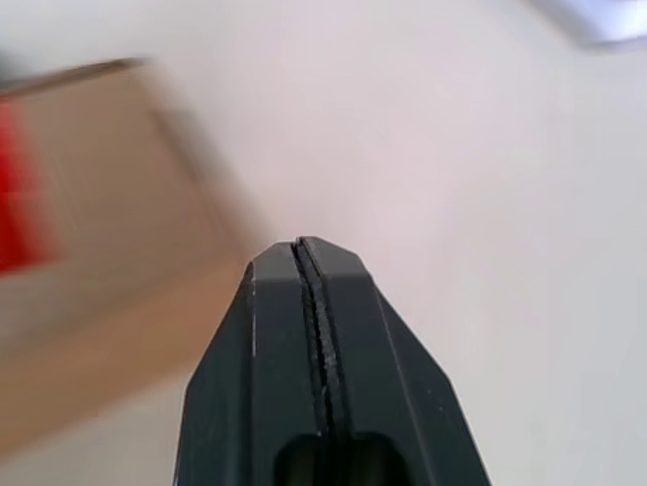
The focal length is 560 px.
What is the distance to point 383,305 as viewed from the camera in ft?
0.242

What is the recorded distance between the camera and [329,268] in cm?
7.7

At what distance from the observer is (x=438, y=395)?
65 mm

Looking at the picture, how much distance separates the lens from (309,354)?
0.214 feet

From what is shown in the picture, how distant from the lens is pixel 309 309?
7.1 cm

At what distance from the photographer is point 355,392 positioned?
61mm
